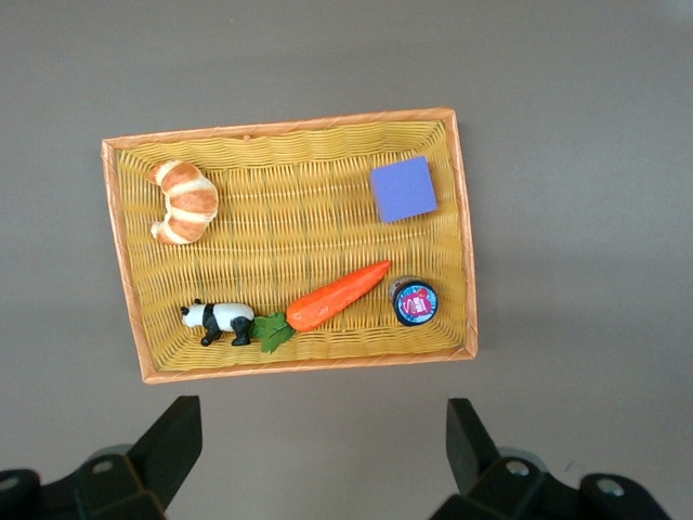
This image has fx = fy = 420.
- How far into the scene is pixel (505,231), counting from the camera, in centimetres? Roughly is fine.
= 53
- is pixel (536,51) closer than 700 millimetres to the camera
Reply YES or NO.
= YES
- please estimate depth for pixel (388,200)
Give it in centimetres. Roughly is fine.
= 46
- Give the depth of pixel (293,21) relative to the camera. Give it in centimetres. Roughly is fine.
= 50
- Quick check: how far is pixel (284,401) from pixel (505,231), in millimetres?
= 361
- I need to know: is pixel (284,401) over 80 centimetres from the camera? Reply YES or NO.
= NO
